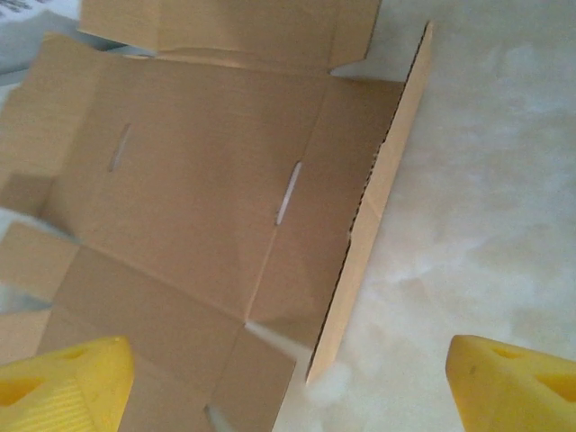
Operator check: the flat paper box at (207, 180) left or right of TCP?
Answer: Left.
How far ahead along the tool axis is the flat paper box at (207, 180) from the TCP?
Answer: About 0.147 m.
